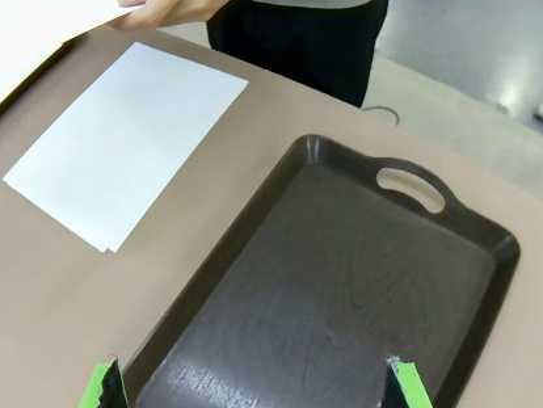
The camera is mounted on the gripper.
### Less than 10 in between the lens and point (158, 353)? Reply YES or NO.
NO.

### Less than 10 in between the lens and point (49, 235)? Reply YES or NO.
NO.

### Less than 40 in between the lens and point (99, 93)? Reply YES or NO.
YES.

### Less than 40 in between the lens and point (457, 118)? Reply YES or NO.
NO.

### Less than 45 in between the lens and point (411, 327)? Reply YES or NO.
YES.

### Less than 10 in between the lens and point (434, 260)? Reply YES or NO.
NO.

